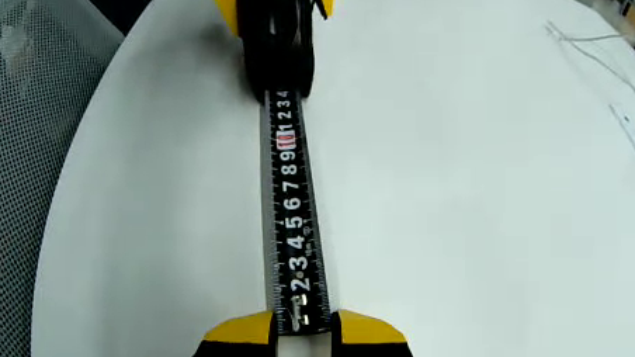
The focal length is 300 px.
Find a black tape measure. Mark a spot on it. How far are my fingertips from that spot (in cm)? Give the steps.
Where the fingertips would meet: pixel (313, 300), depth ≈ 12.5 cm
Black tape measure: pixel (299, 302), depth ≈ 11.5 cm
Forward = object depth − fingertip depth = 11.5 − 12.5 = -1.0 cm
Right of the fingertips ≈ -0.6 cm
Down from the fingertips ≈ -0.4 cm
Total distance = √(forward² + right² + down²) = √((-1.0)² + (-0.6)² + (-0.4)²) = 1.2 cm
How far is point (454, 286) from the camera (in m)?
0.127
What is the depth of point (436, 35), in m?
0.240
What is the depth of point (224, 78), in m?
0.216
